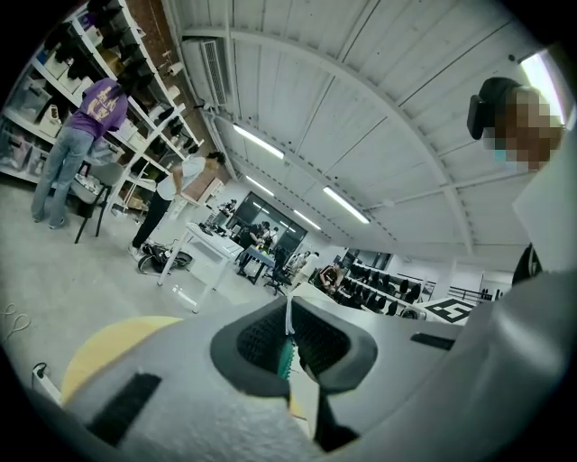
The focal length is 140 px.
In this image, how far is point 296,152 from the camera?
8.972 ft

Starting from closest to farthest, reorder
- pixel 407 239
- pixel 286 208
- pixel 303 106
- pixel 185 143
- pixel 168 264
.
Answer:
pixel 168 264 → pixel 303 106 → pixel 185 143 → pixel 407 239 → pixel 286 208

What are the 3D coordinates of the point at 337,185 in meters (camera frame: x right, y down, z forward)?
(1.127, -1.036, 2.974)

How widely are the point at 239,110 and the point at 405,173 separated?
3.42 m

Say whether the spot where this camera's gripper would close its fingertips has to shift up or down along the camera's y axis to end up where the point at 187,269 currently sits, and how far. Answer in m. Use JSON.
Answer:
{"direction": "down", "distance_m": 0.577}

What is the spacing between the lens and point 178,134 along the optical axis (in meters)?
1.86

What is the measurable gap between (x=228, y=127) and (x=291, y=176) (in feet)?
7.57

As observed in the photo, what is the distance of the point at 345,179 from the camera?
2.61 metres

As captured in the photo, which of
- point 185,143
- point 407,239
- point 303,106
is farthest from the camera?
point 407,239

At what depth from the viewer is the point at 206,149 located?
3.51 metres

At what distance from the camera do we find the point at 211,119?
247.7cm

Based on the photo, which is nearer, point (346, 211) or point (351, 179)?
point (351, 179)

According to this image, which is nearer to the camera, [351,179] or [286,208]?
[351,179]

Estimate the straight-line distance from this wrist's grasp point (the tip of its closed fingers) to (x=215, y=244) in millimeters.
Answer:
1418

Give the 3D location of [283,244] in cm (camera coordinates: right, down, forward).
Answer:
(-19.8, 54.9, 498.6)

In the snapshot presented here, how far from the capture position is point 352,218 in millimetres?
3858

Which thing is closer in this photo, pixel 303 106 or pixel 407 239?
pixel 303 106

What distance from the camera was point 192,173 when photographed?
1.30 meters

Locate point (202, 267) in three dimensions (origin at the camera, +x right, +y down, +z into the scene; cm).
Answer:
(-138.3, 60.0, 193.0)

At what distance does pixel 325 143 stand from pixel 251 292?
127.82 inches

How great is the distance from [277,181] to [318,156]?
2517 mm

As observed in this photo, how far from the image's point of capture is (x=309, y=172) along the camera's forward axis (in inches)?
112.37

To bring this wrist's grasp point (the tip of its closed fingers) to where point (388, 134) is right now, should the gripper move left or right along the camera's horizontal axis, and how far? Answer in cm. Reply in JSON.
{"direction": "right", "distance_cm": 125.0}

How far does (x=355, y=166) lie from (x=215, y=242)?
2.46 meters

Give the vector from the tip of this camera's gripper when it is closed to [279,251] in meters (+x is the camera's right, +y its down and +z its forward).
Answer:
(-0.306, 0.587, 3.957)

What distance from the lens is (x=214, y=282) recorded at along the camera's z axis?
1.26 m

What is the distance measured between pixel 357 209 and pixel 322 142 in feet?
4.92
